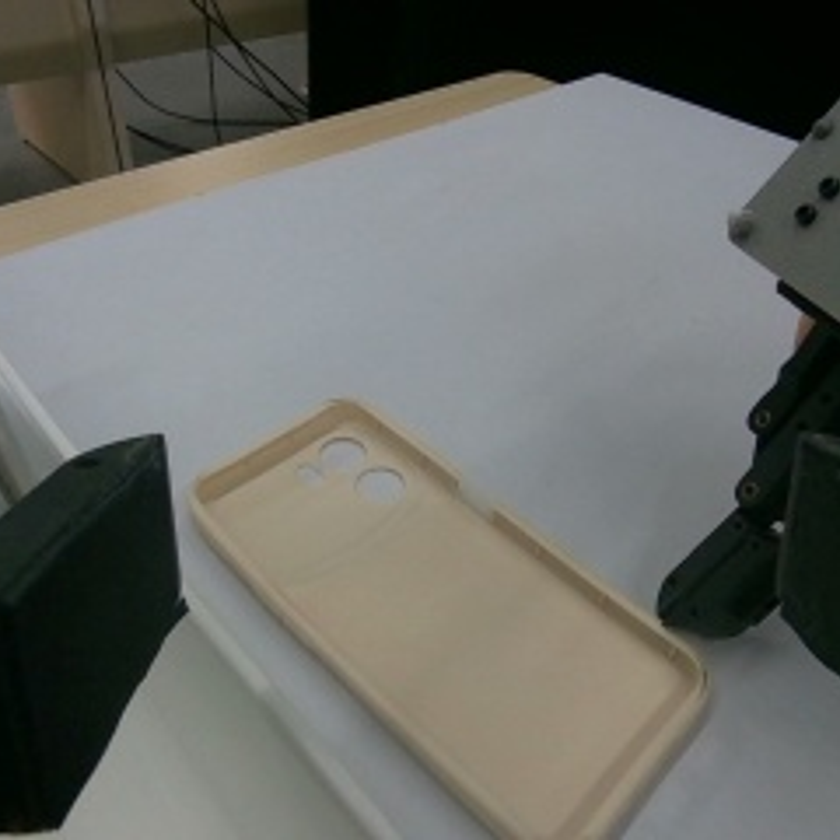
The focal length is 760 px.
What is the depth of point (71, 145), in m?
1.814
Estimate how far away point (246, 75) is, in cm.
198.7
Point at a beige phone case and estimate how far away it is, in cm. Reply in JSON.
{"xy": [537, 687], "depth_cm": 22.2}
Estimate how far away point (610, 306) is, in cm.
38.5
